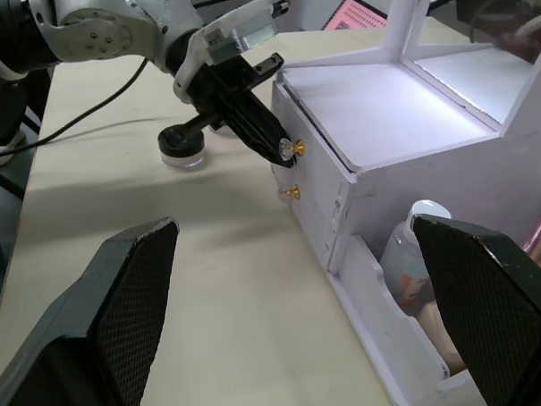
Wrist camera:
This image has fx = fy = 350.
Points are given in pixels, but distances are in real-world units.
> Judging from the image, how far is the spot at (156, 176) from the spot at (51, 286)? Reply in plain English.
Estimated: 14.8 cm.
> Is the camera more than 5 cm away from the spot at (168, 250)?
yes
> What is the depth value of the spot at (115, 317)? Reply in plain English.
Its depth is about 6.2 cm.
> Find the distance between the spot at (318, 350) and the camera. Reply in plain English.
I'd estimate 25.6 cm.
